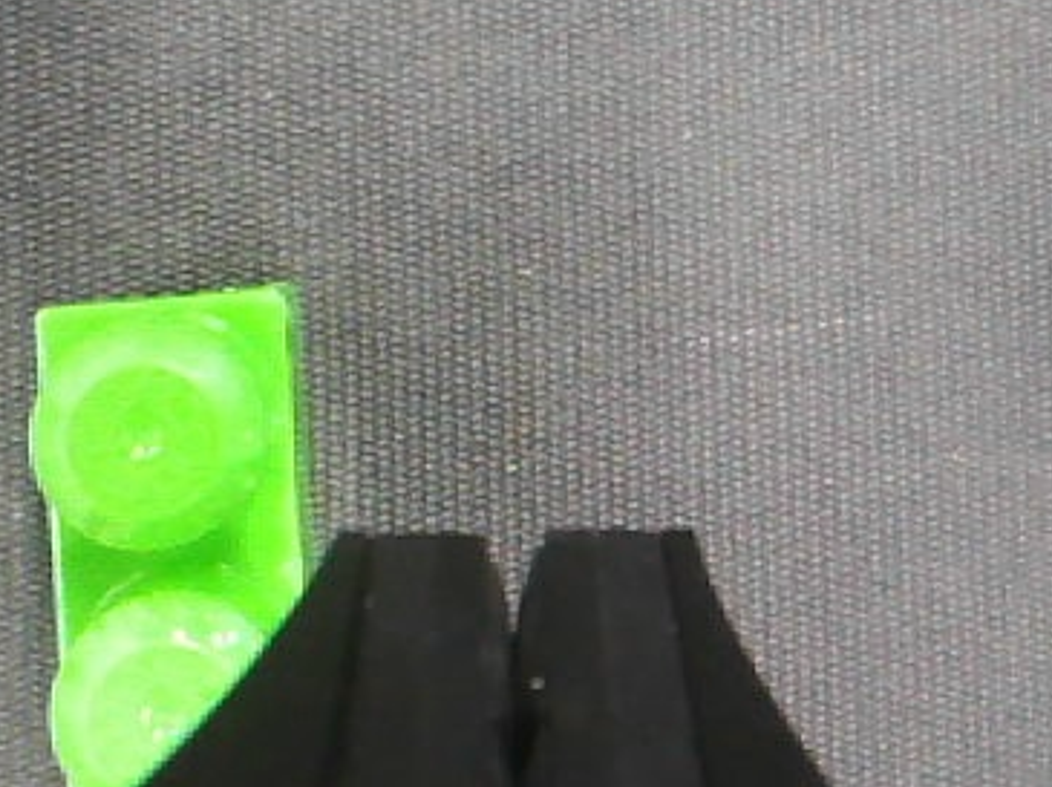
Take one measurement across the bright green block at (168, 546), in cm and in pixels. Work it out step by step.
Actual size ≈ 3.1 cm
Edges: (54, 552), (301, 541)
Apparent size = √((301 − 54)² + (552 − 541)²) = 247 px
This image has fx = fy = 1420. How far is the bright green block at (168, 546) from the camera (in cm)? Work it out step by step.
Distance = focal length × actual size / apparent size = 1420 × 3.1 / 247 = 17.8 cm
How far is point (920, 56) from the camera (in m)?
0.23
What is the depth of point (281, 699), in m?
0.08
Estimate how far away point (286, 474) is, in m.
0.18
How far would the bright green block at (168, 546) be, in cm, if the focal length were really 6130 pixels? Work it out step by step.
Distance = focal length × actual size / apparent size = 6130 × 3.1 / 247 = 76.9 cm
